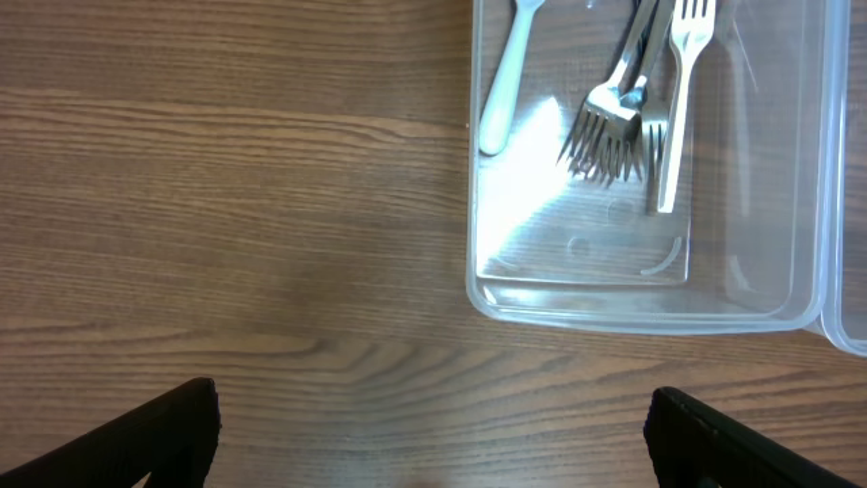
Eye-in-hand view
Q1. If I want the fingers aimed exactly at the white plastic fork near (x=699, y=35), how do I shift them without going forward? Answer in cm. Number only. Use signs: + is right and down.
A1. (18.6, -7.0)

Q2. Along the gripper's pointing direction, how far is the fingertip plane from the white plastic fork near (x=699, y=35)? Answer in cm. Number only.
A2. 27.1

